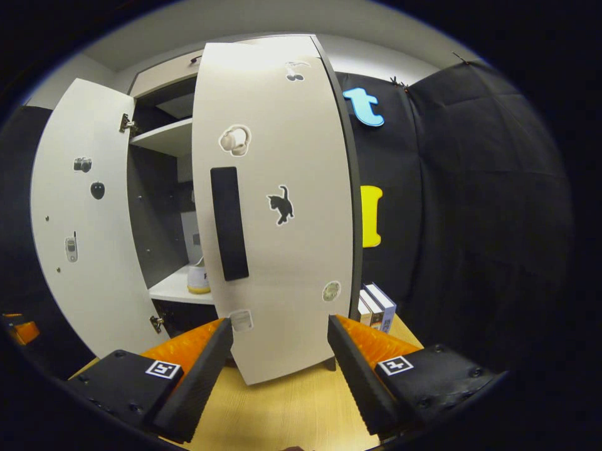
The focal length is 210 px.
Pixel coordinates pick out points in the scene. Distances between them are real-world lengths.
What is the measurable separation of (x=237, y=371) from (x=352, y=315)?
416 mm

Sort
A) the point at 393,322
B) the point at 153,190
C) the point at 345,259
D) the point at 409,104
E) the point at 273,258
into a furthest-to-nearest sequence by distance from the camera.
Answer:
the point at 409,104 → the point at 393,322 → the point at 153,190 → the point at 345,259 → the point at 273,258

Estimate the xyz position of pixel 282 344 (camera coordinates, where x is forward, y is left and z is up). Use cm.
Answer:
(33.8, 2.9, -27.4)

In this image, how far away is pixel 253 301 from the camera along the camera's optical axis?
300 millimetres

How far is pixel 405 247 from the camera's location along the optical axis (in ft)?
3.185

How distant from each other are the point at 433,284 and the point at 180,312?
1.168 m

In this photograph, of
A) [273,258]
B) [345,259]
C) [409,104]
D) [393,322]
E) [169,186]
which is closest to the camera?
[273,258]

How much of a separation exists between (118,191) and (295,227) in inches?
16.13

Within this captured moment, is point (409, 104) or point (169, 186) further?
point (409, 104)

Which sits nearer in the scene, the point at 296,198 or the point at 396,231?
the point at 296,198

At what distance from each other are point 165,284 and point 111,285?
7.45 inches

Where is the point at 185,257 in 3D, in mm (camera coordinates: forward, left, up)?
(630, 412, -130)

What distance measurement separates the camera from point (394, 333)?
64.1 centimetres

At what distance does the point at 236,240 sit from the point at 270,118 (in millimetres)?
233

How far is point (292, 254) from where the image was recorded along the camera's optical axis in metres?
0.327

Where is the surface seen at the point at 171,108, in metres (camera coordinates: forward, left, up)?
(0.458, 0.416, 0.462)

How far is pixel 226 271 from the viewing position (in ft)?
0.895

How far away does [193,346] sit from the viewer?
0.085 metres

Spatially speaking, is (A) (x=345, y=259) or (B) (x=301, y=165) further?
(A) (x=345, y=259)

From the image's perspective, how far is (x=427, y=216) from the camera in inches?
36.36

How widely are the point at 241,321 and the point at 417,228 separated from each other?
1.014 metres

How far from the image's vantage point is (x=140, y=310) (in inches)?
12.93

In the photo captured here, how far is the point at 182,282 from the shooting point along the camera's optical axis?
461mm
